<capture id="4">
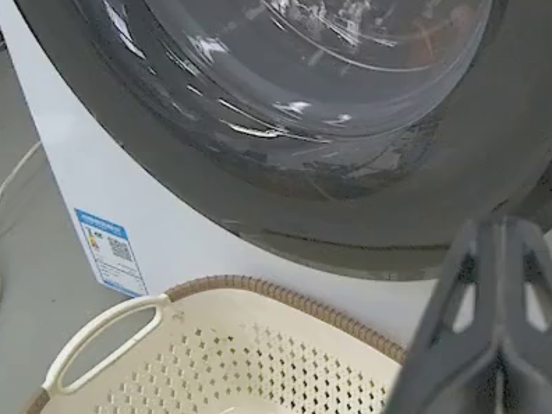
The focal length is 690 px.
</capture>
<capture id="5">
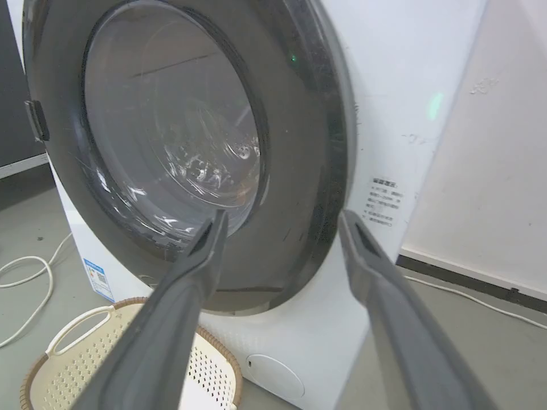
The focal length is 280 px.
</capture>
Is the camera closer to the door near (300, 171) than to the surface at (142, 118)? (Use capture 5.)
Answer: yes
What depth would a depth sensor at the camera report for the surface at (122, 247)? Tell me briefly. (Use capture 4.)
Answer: It's 77.2 cm away.
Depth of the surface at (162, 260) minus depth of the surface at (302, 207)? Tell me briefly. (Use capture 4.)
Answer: Something like 23.6 cm.
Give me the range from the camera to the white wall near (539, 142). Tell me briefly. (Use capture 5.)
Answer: About 59.9 cm.
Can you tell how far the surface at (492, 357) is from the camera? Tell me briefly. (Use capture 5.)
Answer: Close to 62.9 cm.
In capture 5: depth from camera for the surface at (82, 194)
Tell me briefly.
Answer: Somewhere near 44.7 cm.
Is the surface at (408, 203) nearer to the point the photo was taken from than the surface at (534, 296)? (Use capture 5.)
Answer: yes
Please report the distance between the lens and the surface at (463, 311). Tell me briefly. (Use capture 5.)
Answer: About 74.4 cm.
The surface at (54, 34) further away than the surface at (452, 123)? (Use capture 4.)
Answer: yes
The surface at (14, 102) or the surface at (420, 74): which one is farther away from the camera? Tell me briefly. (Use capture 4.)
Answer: That's the surface at (14, 102).
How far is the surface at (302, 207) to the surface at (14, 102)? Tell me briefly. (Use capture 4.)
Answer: Roughly 92.5 cm in a straight line.
